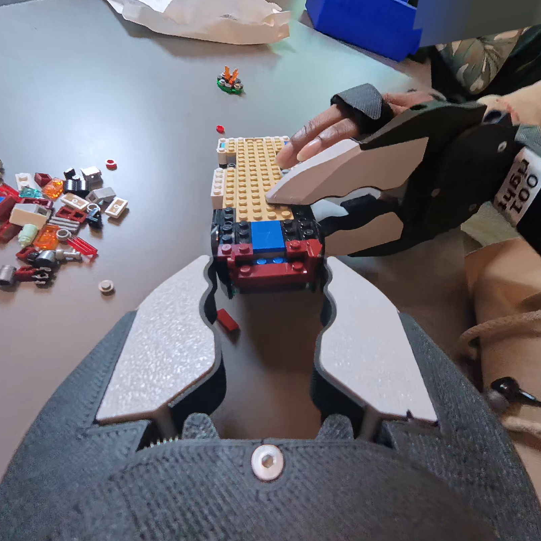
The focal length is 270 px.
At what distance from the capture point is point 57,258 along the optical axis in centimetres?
16.3

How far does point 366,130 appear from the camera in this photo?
159mm

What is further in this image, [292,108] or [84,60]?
[292,108]

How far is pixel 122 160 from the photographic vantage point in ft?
0.741

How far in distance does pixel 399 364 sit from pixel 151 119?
0.977 ft

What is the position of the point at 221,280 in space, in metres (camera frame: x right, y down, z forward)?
(-0.024, 0.005, 0.132)

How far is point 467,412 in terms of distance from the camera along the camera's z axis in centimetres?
6.2

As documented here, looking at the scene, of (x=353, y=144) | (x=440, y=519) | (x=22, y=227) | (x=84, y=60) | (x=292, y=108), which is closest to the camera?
(x=440, y=519)

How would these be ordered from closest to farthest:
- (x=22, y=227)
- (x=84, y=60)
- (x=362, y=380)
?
(x=362, y=380) < (x=22, y=227) < (x=84, y=60)

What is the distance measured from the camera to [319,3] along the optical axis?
0.669 metres

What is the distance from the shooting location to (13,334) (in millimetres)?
138

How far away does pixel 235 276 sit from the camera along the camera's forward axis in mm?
126

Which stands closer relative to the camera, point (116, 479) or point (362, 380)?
point (116, 479)

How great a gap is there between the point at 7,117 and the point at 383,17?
2.622ft

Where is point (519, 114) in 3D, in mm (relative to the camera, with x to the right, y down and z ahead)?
(218, -136, 242)

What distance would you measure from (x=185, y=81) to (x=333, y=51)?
370mm

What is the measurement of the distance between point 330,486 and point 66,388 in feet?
0.210

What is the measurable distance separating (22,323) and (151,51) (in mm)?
356

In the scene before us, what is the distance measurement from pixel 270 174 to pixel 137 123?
163mm

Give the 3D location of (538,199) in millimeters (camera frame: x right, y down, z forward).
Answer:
(146, -38, 149)

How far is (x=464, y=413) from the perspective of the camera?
0.203 feet

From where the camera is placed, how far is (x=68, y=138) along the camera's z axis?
0.729ft
